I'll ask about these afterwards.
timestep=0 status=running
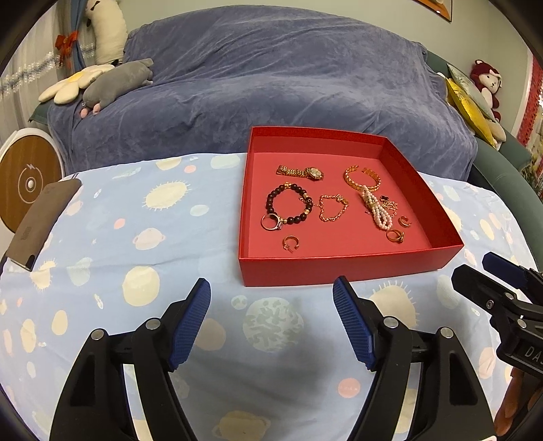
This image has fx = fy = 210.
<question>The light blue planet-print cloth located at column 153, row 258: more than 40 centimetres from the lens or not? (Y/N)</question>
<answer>N</answer>
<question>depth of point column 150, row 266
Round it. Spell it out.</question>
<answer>nineteen centimetres</answer>
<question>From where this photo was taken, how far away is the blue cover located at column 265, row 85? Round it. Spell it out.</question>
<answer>sixty-six centimetres</answer>
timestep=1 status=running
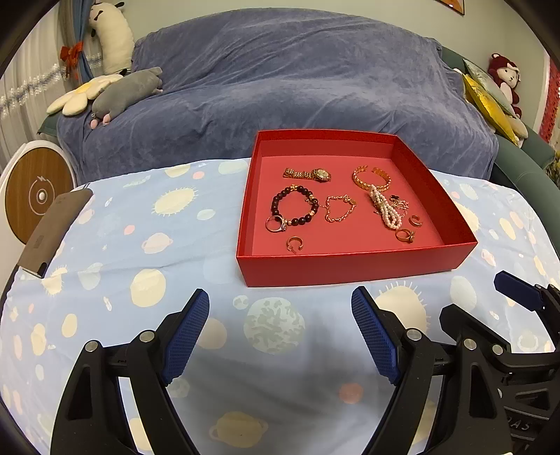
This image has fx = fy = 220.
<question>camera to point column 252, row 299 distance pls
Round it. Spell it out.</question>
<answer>nineteen centimetres</answer>
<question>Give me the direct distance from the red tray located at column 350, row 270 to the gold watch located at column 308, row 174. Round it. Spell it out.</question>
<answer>eighteen centimetres</answer>
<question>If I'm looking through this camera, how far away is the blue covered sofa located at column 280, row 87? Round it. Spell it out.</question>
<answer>sixty-eight centimetres</answer>
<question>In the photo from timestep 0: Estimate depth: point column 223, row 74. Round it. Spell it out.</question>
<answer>eighty centimetres</answer>
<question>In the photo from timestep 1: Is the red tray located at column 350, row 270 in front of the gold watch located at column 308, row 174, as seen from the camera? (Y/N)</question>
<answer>Y</answer>
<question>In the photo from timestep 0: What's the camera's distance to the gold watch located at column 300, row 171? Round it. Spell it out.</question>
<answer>thirty centimetres</answer>
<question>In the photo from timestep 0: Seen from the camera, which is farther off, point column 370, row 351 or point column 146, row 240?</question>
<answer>point column 146, row 240</answer>
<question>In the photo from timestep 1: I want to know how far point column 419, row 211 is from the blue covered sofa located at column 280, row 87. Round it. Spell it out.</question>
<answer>seventy centimetres</answer>
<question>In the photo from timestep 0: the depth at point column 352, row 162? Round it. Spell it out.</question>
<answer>thirty-three centimetres</answer>
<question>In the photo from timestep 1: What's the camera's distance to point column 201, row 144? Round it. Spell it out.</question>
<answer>seventy-one centimetres</answer>
